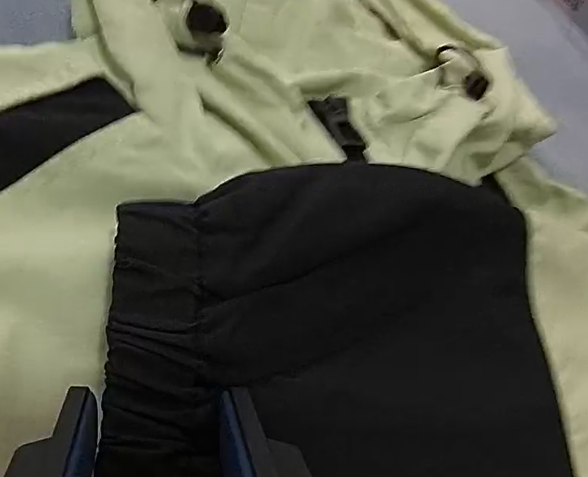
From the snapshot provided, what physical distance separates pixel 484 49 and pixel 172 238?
0.864ft

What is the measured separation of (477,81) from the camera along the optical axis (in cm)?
23.6

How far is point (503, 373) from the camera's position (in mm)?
172

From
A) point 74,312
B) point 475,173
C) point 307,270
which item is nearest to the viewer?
point 74,312

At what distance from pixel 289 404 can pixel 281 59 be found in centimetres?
15.1

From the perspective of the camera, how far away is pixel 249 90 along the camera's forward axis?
0.628ft

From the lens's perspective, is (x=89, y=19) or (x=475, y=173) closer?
(x=89, y=19)

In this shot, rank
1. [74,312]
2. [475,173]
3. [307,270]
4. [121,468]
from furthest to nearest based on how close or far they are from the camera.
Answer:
1. [475,173]
2. [307,270]
3. [74,312]
4. [121,468]

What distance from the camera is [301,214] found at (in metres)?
0.153

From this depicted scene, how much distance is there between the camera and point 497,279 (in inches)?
7.64

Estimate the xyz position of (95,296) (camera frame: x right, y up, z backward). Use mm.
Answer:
(-54, -16, -128)

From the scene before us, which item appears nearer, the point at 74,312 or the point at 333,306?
the point at 74,312

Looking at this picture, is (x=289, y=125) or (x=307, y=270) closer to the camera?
(x=307, y=270)

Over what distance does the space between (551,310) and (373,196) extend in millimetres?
131

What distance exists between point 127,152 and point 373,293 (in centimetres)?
9.1

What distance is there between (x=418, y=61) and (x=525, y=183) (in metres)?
0.093

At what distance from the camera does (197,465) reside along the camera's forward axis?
0.361ft

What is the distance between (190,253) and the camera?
13.4cm

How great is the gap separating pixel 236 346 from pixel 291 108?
10.7cm

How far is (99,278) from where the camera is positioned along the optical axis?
0.429 feet

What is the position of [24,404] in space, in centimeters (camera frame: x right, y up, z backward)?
(-6.4, -4.1, -10.4)

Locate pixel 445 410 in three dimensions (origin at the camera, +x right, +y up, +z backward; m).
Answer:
(0.052, -0.054, -0.152)

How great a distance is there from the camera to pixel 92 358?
0.119m
